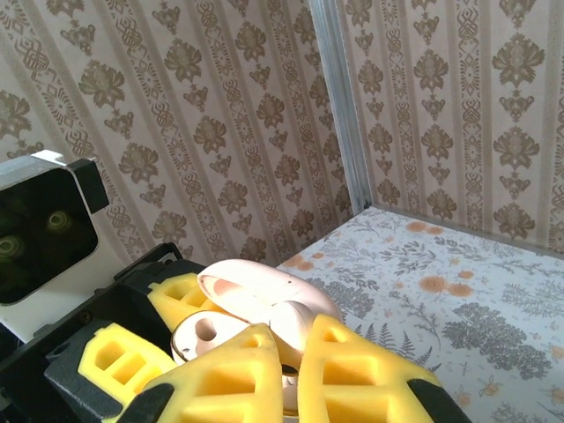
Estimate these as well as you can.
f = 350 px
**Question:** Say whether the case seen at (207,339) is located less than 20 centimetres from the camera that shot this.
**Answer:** yep

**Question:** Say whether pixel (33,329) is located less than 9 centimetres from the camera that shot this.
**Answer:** nope

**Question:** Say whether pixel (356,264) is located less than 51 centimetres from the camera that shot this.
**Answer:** nope

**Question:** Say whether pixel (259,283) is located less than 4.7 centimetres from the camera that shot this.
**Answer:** nope

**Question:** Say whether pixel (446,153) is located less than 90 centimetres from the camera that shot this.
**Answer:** yep

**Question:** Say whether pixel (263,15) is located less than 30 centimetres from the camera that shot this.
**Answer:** nope

